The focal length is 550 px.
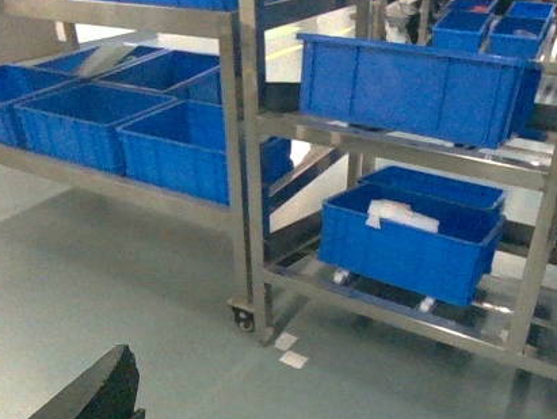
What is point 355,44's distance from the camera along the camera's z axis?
113.0 cm

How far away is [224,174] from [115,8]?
0.473 metres

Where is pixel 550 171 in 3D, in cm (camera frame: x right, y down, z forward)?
(48.4, -6.8, 94.5)

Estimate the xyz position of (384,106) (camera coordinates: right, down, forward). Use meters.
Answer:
(0.221, -0.215, 1.145)

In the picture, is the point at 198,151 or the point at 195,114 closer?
the point at 198,151

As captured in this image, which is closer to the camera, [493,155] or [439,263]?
[493,155]

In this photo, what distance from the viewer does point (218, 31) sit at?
4.045 ft

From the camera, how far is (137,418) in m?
0.100

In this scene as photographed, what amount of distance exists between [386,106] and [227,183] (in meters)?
0.515

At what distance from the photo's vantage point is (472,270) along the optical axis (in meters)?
1.242

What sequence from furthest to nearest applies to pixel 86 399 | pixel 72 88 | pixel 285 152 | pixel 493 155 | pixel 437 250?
pixel 72 88 → pixel 285 152 → pixel 437 250 → pixel 493 155 → pixel 86 399

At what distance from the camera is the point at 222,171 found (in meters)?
1.467

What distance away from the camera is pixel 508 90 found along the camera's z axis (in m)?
1.005

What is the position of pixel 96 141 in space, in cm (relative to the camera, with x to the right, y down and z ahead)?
(-53.9, -20.1, 169.4)

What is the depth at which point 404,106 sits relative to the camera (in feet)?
3.676

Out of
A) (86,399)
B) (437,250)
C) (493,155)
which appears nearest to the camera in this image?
(86,399)

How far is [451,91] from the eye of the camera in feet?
3.476

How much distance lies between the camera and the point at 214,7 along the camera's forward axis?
1.263 meters

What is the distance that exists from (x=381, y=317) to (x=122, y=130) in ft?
2.964

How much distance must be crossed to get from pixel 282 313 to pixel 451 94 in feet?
2.918

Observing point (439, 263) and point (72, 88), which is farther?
point (72, 88)

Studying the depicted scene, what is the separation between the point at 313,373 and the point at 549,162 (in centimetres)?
81.4

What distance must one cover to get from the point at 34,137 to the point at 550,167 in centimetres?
158.1
